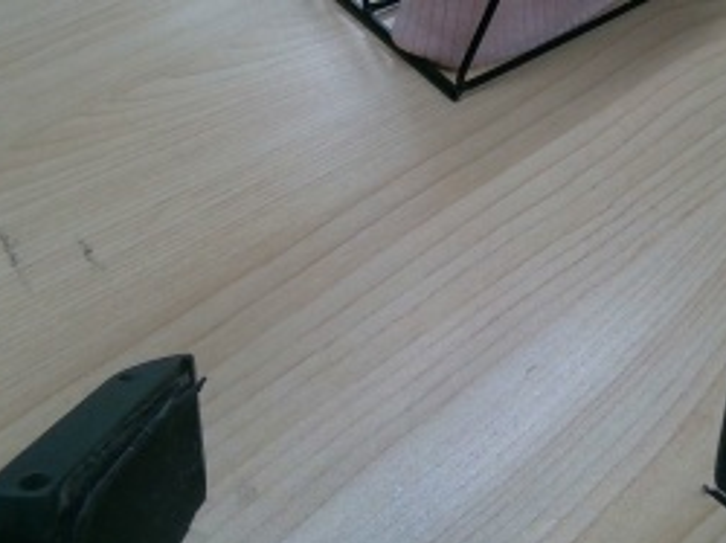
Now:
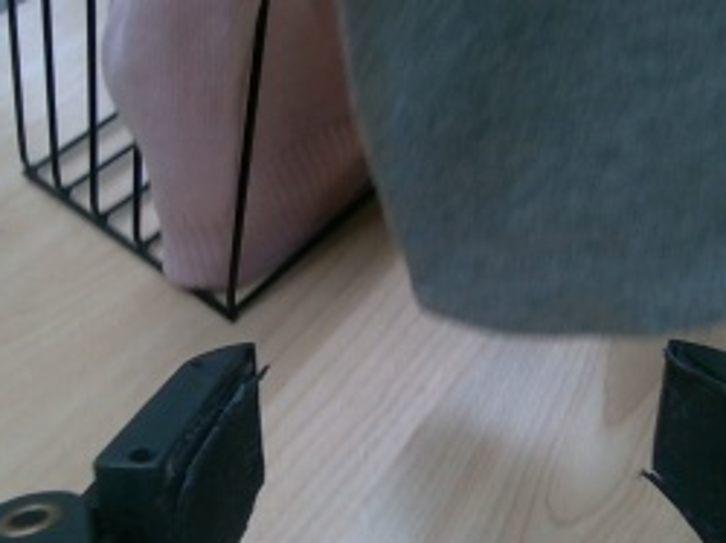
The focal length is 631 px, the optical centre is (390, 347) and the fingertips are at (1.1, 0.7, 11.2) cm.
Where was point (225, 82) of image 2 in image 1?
out of view
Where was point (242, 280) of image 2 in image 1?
[479, 61]
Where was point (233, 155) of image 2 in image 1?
out of view
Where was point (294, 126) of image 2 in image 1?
out of view
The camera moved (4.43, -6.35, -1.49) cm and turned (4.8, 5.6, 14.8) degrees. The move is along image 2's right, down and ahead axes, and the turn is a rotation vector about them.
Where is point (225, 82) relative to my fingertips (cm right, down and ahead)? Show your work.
In image 1: out of view, so can't triangulate
Depth by eye: about 19.9 cm
Right of the camera = (x - centre x) * depth / focal length = (225 - 390) * 19.9 / 631 = -5.2 cm
Down from the camera = (y - centre y) * depth / focal length = (82 - 347) * 19.9 / 631 = -8.4 cm
From the fingertips = (right, down, depth) - fingertips = (-5.2, -8.4, 19.9) - (1.1, 0.7, 11.2) = (-6.3, -9.1, 8.7) cm
Would the fingertips close on that exact spot? no
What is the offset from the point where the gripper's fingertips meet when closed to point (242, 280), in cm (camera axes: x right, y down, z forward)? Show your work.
In image 1: (479, 61)
Lens distortion: small
Corrected for the turn = (479, 61) rotated by (-4.8, -5.6, -14.8) degrees = (349, 118)
Disparity in y = 118 - 280 = -162 px
Pixels from centre = 118 - 347 = -229 px
Depth = (focal length * move down - pixels from centre * move ahead) / disparity = (631 * (-6.35) - (-229) * (-1.49)) / (-162) = (-4006.85 - 341.21) / (-162) = -4348.06 / (-162) = 26.8 cm
Right of the camera = (x - centre x) * depth / focal length = (242 - 390) * 26.8 / 631 = -6.3 cm
Down from the camera = (y - centre y) * depth / focal length = (280 - 347) * 26.8 / 631 = -2.8 cm
From the fingertips = (right, down, depth) - fingertips = (-6.3, -2.8, 26.8) - (1.1, 0.7, 11.2) = (-7.4, -3.5, 15.6) cm
Would the fingertips close on that exact spot? no
